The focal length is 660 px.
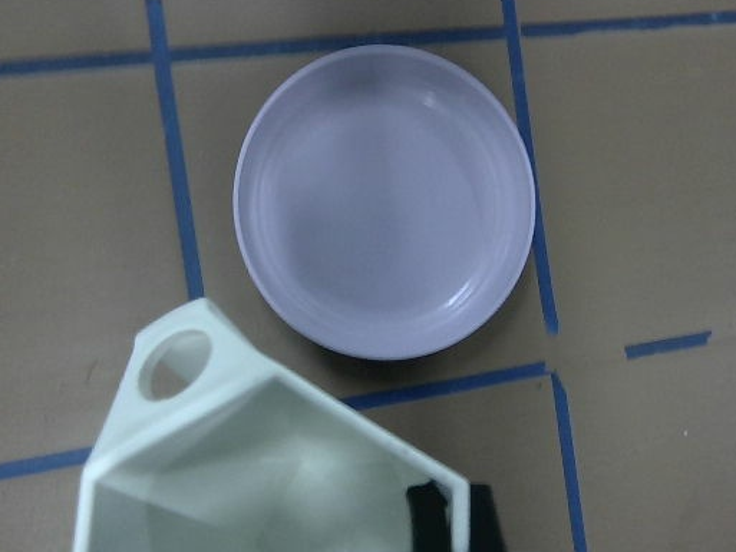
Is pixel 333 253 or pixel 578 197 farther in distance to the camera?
pixel 578 197

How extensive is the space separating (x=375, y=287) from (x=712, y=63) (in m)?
0.31

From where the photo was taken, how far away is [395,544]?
0.17 metres

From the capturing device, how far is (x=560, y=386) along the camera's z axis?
18.69 inches

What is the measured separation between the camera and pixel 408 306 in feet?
1.47

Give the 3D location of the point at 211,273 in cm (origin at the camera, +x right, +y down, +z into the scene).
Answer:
(-10.0, -0.2, 43.4)

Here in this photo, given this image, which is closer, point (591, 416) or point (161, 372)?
point (161, 372)

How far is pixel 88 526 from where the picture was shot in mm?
149

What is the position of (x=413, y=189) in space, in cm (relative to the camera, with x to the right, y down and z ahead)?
(3.1, -5.9, 45.2)

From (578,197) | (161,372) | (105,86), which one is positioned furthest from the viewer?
(578,197)

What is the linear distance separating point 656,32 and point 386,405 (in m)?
0.34

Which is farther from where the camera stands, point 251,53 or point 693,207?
point 693,207

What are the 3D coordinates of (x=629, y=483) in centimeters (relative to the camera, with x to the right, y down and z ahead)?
(19.5, 15.5, 48.4)

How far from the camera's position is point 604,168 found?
0.48m

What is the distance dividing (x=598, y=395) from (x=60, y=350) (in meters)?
0.37

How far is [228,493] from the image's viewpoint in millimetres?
183

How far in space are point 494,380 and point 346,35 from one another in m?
0.26

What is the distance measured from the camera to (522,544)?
18.52 inches

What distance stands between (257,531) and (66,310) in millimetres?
283

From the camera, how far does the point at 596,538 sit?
18.89 inches

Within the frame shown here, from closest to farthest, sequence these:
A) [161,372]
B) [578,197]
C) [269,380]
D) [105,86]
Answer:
[269,380] → [161,372] → [105,86] → [578,197]

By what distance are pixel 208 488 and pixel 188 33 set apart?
1.105 feet

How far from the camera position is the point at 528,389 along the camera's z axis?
47.1cm
